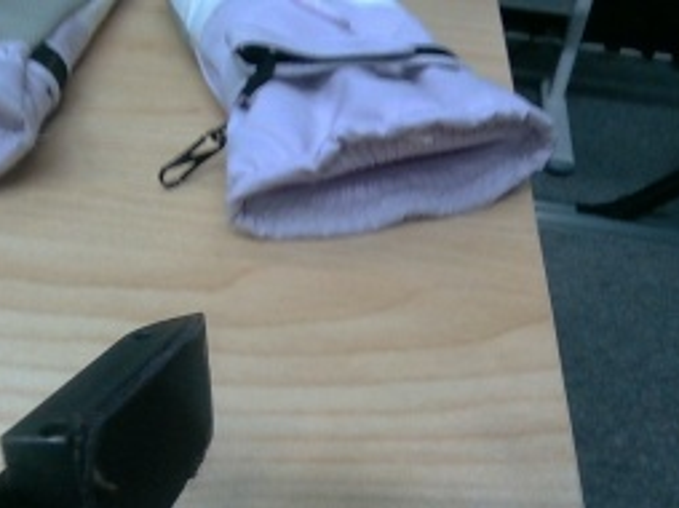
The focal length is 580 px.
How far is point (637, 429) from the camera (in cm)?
93.5
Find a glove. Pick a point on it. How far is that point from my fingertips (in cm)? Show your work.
Where the fingertips would meet: pixel (435, 354), depth ≈ 11.2 cm
Glove: pixel (375, 137), depth ≈ 17.7 cm
Ahead = object depth − fingertip depth = 17.7 − 11.2 = 6.5 cm
Right of the fingertips ≈ -1.3 cm
Down from the fingertips ≈ -6.2 cm
Straight-line distance = √(ahead² + right² + down²) = √(6.5² + (-1.3)² + (-6.2)²) = 9.1 cm
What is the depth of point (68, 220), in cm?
19.0
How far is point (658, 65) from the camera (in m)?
2.032
